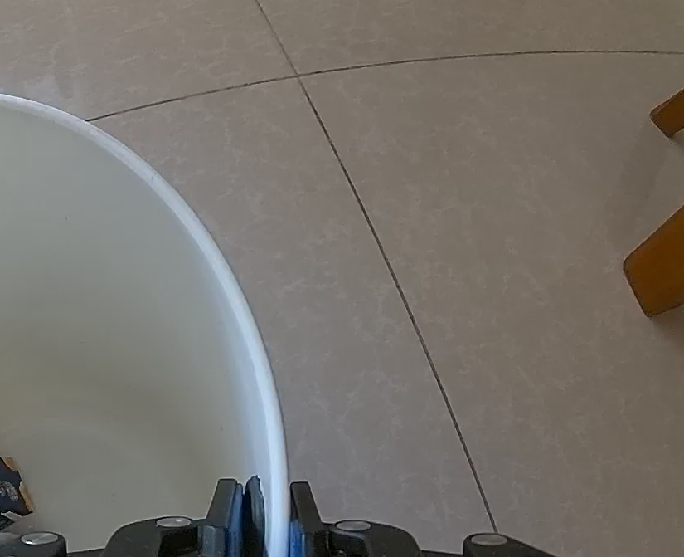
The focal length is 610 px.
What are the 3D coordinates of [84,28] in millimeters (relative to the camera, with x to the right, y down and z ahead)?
(-241, -253, 532)

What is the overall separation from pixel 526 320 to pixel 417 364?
100 mm

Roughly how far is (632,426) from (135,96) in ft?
1.621

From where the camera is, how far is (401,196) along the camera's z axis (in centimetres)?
49.5

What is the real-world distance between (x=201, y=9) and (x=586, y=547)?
58.3cm

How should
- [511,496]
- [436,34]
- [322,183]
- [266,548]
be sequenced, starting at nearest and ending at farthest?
[266,548] < [511,496] < [322,183] < [436,34]

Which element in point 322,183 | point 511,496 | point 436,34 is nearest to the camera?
point 511,496

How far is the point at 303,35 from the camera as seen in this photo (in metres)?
0.566

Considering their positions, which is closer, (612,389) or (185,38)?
(612,389)

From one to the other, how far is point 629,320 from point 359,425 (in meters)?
0.257

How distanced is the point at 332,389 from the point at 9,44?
454 mm

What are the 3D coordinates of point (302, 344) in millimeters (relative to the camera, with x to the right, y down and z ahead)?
(-27, 45, 423)

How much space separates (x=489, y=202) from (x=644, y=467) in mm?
250

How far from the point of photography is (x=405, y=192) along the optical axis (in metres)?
0.498

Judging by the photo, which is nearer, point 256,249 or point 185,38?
point 256,249

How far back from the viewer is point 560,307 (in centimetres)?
47.6

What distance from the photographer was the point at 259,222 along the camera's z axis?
0.461 metres

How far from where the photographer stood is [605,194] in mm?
543

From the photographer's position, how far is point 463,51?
596 millimetres

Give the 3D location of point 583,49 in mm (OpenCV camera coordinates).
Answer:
(284, -270, 643)

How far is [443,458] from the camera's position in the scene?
404 millimetres

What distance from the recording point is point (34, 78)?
495 mm

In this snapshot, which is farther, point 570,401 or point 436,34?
point 436,34
